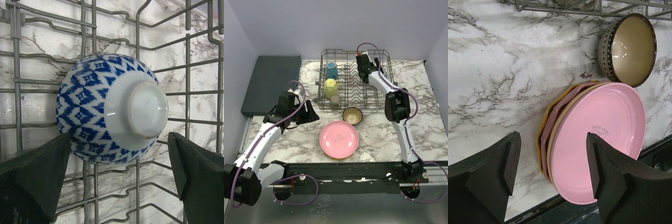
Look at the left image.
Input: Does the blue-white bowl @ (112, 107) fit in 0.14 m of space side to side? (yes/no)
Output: Yes
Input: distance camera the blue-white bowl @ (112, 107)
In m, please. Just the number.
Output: 0.128
